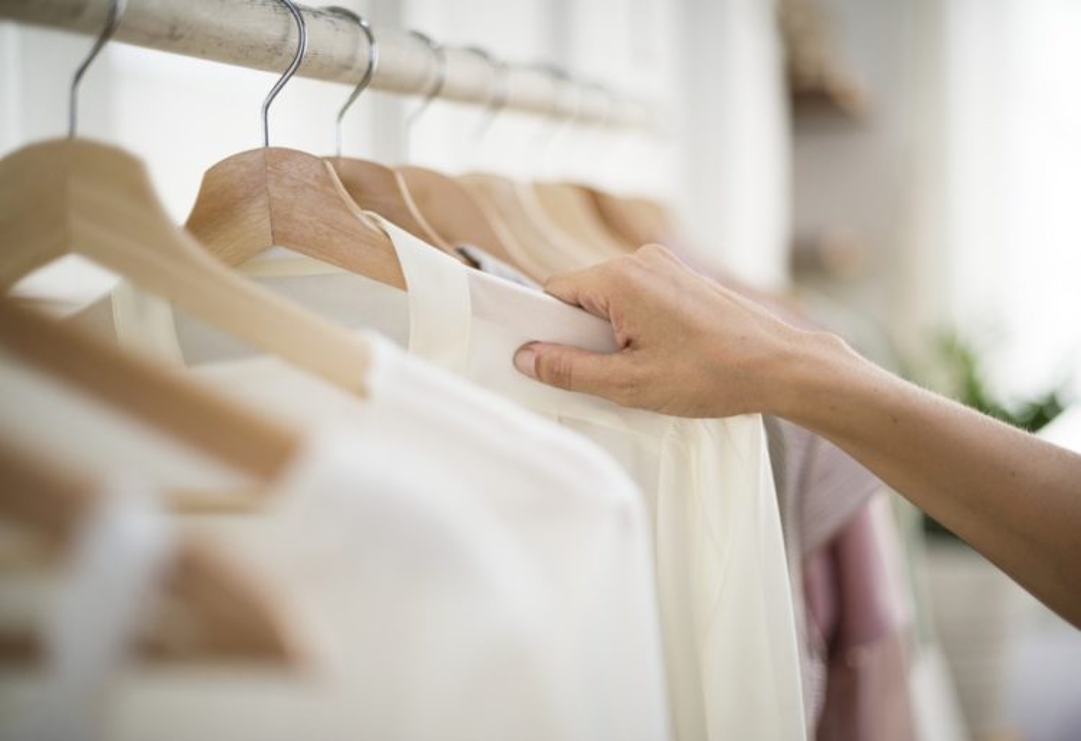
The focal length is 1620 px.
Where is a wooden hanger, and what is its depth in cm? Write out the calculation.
Pixel: (375, 175)
Edges: (337, 7), (418, 238)
Size in pixels = √((418 - 337)² + (238 - 7)²) = 245 px
Real size ≈ 16.6 cm
Depth = focal length × real size / size in pixels = 1620 × 16.6 / 245 = 109.8 cm
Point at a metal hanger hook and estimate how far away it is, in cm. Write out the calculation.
Pixel: (366, 69)
Edges: (339, 156), (362, 18)
Size in pixels = √((362 - 339)² + (156 - 18)²) = 140 px
Real size ≈ 9.7 cm
Depth = focal length × real size / size in pixels = 1620 × 9.7 / 140 = 112.2 cm
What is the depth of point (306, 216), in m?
1.022
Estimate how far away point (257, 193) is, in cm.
101.6
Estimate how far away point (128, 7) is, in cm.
93.2
